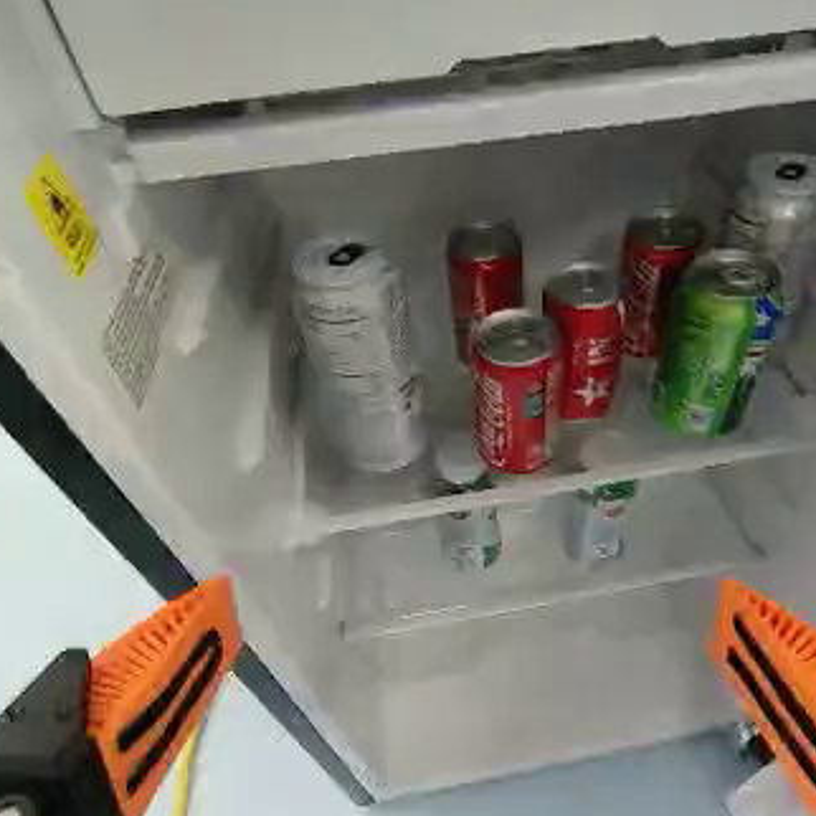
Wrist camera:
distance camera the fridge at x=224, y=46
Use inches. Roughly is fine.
8 in.
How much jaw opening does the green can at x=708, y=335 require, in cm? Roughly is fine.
5 cm.
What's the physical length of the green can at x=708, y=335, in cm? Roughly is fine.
12 cm.
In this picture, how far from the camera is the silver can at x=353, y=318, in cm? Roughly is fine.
34 cm.
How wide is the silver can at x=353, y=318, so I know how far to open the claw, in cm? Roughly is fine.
6 cm.
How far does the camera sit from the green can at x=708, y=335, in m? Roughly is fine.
0.37 m.
